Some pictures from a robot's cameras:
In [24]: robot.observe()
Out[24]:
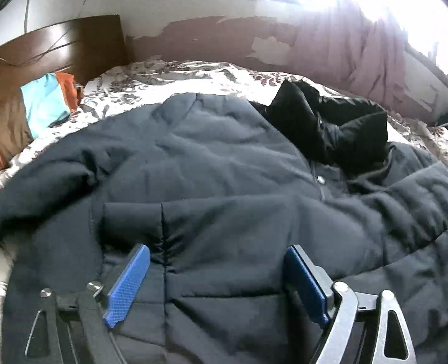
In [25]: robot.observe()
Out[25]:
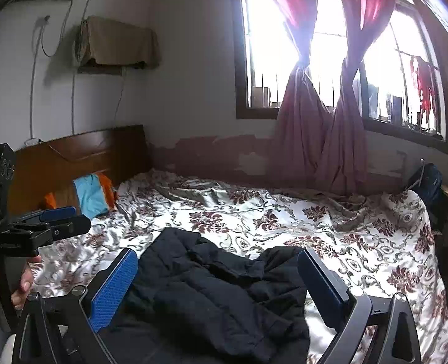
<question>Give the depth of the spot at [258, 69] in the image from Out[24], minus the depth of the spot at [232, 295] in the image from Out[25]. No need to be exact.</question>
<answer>525 mm</answer>
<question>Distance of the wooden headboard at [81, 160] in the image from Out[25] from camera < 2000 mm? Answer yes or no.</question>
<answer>Yes</answer>
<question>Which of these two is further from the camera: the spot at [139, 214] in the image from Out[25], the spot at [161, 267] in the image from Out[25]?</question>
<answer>The spot at [139, 214] in the image from Out[25]</answer>
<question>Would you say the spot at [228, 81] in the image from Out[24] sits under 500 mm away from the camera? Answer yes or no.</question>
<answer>No</answer>
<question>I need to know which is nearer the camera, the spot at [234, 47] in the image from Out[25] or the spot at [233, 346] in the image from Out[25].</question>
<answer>The spot at [233, 346] in the image from Out[25]</answer>
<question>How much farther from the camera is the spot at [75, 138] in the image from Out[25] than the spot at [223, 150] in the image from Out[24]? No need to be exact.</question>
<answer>796 mm</answer>
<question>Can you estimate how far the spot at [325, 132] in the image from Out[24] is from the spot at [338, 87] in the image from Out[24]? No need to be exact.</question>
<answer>803 mm</answer>
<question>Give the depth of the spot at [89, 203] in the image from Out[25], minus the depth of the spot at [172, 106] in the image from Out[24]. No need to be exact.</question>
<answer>705 mm</answer>
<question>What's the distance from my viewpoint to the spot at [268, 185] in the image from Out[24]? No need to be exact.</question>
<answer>154 mm</answer>
